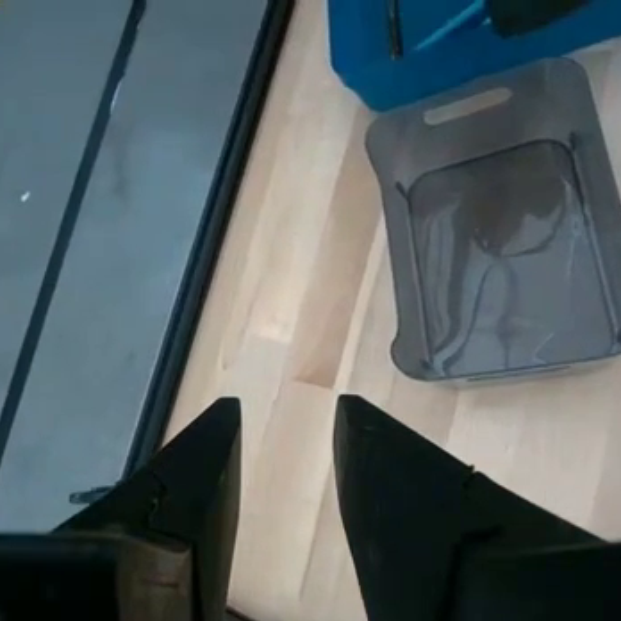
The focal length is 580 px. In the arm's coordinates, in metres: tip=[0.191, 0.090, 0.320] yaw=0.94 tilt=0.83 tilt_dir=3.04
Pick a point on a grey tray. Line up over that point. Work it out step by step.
Grey tray: pixel (520, 288)
Going straight down, the gripper lands at: (498, 502)
Gap right in the image ≈ 0.036 m
Gap up in the image ≈ 0.146 m
Image right, in the arm's axes = (cos(yaw), sin(yaw)) = (cos(0.94), sin(0.94)) = (0.590, 0.808)
Image up, in the arm's axes = (-sin(yaw), cos(yaw)) = (-0.808, 0.590)
Move = gap right * image right + gap up * image up = 0.036 * (0.590, 0.808) + 0.146 * (-0.808, 0.590) = (-0.097, 0.115) m
New position = tip + move = (0.191, 0.090) + (-0.097, 0.115) = (0.094, 0.205) m
Distance to move = sqrt((-0.097)^2 + 0.115^2) = 0.150 m
Already lined up (within 0.02 m)? 0.150 >= 0.02, so no
